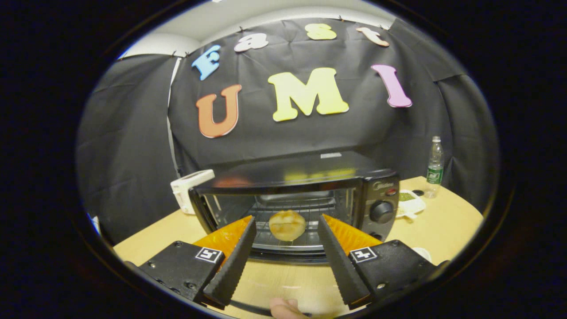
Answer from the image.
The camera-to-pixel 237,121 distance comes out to 678 millimetres.
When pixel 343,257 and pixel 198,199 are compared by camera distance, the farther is pixel 198,199.
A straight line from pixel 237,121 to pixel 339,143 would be 514 millimetres long.
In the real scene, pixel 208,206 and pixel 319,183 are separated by 198 millimetres, point to point.
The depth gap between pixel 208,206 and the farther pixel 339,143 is 369 millimetres.
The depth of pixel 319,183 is 173 millimetres.
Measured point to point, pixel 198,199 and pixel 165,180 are 688 millimetres apart.
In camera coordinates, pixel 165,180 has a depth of 612 millimetres.
